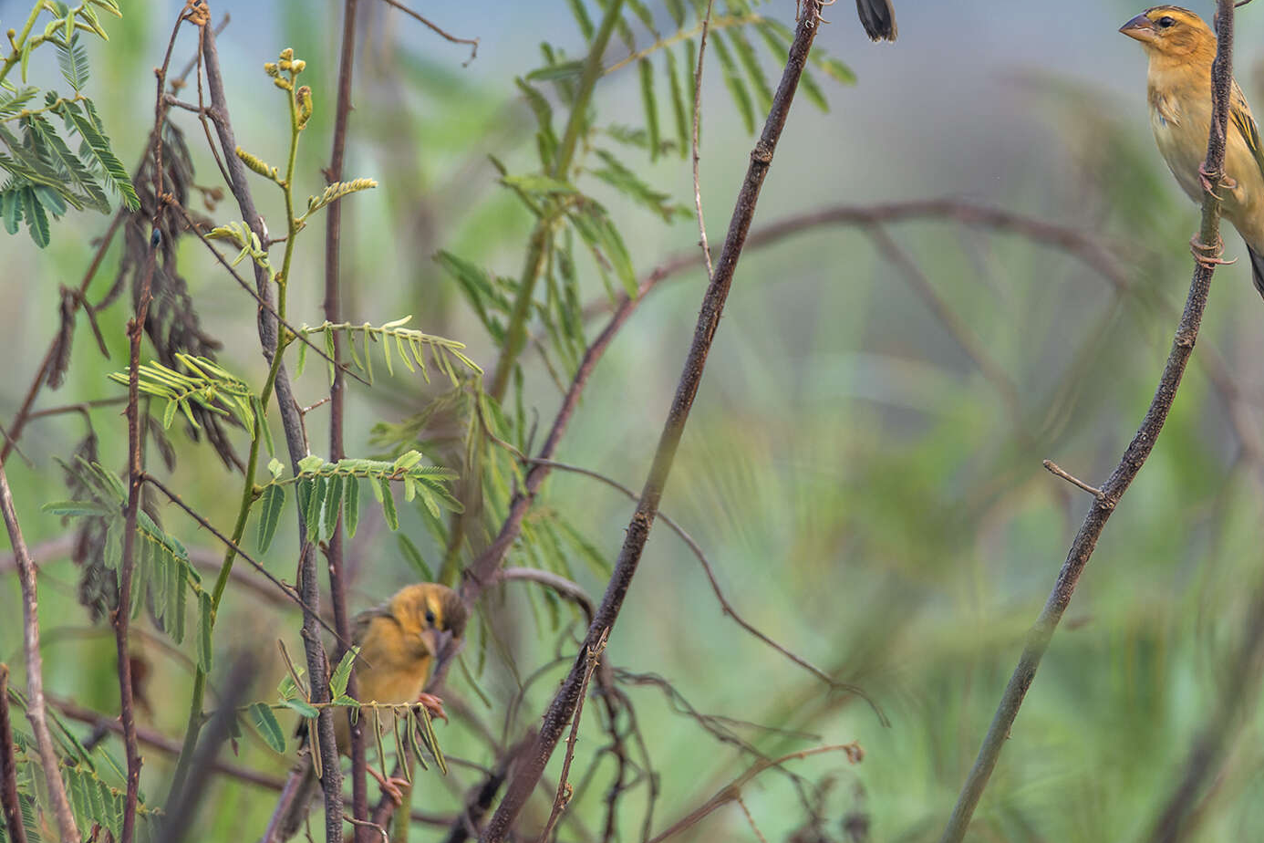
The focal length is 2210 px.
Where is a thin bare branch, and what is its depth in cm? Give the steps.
Position in the image: (719, 589)
Edges: (535, 459), (886, 724)
Span in the image = √((886 - 535)² + (724 - 459)²) = 440 px
Actual span ≈ 18.9 cm
Distance = focal length × actual span / span in the image = 2210 × 18.9 / 440 = 94.9 cm
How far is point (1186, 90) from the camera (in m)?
1.37
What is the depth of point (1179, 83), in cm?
137.3
